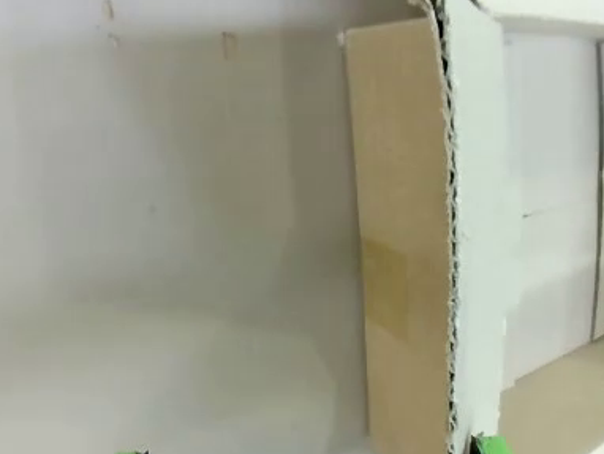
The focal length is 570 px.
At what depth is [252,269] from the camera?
286mm

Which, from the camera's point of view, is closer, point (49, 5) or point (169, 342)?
point (49, 5)

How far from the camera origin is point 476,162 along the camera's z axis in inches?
6.01

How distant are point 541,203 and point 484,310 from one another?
247mm

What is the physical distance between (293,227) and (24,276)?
0.134m

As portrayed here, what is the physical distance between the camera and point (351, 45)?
28.2 centimetres

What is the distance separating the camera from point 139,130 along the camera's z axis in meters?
0.247

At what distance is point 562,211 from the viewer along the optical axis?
0.389 meters

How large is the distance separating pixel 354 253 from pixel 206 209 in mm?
90

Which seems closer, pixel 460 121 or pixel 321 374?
pixel 460 121

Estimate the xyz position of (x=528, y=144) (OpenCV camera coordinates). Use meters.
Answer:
(0.150, -0.057, 0.360)

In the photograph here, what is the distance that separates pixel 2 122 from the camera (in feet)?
0.714

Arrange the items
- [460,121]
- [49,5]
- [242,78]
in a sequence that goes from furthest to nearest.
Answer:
[242,78], [49,5], [460,121]

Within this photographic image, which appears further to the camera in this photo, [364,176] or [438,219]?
[364,176]

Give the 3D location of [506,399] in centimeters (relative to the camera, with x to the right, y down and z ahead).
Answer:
(14.7, 11.9, 37.8)

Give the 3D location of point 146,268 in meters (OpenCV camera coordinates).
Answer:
(-0.072, 0.019, 0.260)

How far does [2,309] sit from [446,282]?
0.651 feet

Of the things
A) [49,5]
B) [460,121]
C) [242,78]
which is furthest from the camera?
[242,78]

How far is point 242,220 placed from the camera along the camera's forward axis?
279mm

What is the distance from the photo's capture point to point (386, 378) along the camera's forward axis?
315 millimetres

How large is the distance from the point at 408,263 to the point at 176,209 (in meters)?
0.113

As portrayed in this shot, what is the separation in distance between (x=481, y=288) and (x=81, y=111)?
0.583 feet

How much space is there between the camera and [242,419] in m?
0.301
